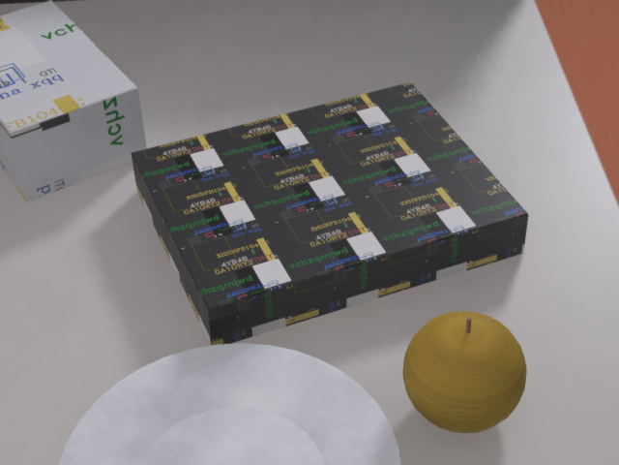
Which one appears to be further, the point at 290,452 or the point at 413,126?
the point at 413,126

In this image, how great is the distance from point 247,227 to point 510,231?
0.17 metres

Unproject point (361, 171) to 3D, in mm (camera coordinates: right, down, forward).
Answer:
(36, -42, 776)

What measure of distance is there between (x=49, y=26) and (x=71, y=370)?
0.32 meters

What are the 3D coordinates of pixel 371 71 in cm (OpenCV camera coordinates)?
(5.2, -13.4, 93.9)

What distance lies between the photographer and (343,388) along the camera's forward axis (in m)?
0.65

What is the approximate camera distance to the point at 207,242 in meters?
0.72

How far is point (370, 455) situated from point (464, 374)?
0.07 m

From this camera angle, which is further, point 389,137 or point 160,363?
point 389,137

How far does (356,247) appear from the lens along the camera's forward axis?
0.72m

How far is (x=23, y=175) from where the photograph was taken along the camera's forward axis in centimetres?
80.2

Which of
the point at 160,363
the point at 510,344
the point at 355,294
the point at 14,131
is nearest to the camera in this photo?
the point at 510,344

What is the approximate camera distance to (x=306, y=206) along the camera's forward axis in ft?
2.46

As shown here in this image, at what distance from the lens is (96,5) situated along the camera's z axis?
1.04 metres

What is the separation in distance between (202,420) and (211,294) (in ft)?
0.26

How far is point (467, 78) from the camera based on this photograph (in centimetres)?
92.7

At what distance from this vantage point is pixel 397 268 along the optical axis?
72.1cm

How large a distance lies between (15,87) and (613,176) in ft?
5.69

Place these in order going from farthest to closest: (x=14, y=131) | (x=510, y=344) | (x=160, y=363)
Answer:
(x=14, y=131) > (x=160, y=363) > (x=510, y=344)

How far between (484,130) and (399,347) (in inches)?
9.54

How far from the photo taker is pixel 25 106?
80.1 centimetres

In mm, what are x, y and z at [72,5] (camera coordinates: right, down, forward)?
(-219, -209, 1038)

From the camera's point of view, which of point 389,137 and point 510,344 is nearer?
point 510,344
